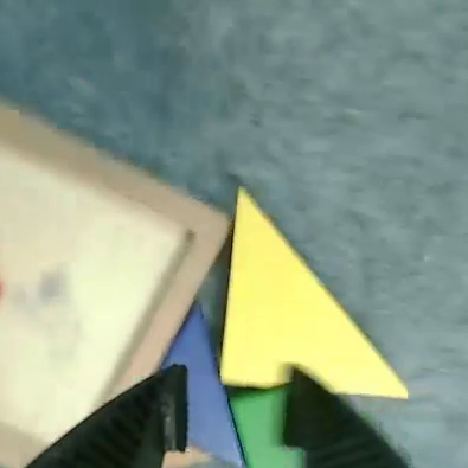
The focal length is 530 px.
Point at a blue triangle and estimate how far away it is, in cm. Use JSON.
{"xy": [212, 434], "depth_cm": 19.7}
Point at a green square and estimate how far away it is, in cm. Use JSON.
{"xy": [273, 463], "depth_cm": 19.9}
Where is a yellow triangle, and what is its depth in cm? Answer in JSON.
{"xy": [283, 321], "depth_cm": 18.5}
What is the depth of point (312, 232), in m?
0.20
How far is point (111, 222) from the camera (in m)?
0.19
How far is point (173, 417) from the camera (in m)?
0.11
